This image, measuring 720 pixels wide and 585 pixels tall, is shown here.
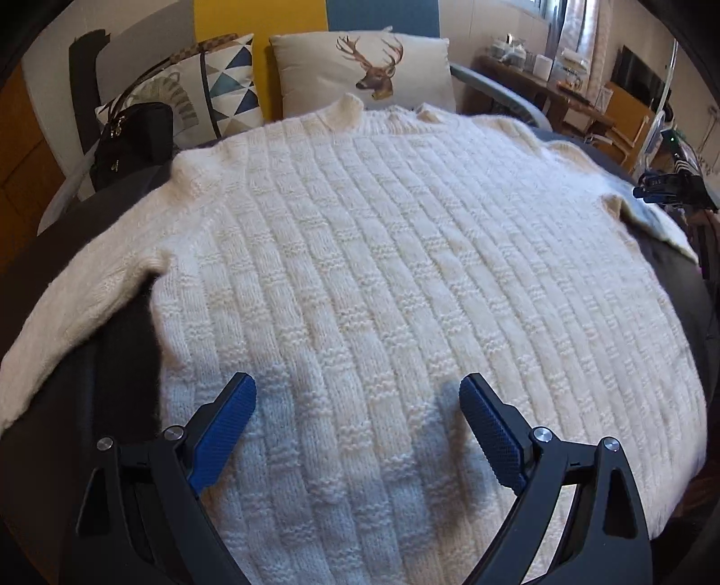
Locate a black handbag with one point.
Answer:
(135,140)

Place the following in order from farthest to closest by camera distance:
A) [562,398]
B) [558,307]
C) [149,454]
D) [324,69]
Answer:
[324,69], [558,307], [562,398], [149,454]

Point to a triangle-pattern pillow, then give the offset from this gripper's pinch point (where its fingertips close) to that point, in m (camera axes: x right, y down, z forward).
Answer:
(216, 85), offset (-0.341, -0.558, 0.327)

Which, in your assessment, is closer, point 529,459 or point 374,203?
point 529,459

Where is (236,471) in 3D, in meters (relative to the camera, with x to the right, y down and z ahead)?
(-0.053, 0.075, 0.096)

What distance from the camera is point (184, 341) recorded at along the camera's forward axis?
12.6 centimetres

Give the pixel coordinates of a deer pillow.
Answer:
(364, 67)

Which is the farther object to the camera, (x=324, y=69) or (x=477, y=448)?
(x=324, y=69)

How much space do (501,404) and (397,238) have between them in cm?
11.2

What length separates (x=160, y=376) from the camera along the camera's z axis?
4.53 inches

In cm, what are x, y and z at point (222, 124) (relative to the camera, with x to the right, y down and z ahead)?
(-33.8, -44.4, 53.8)

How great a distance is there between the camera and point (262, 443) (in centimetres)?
10.4

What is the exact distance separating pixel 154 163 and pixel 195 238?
0.527m

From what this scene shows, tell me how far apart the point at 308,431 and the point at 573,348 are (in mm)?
153

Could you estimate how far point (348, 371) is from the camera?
123 millimetres

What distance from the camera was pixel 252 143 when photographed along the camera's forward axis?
0.739 feet

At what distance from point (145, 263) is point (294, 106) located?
637 mm

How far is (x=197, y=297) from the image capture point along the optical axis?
0.140 m

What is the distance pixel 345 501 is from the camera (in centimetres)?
9.3

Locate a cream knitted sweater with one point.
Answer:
(383,251)

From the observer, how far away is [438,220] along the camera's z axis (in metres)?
0.173
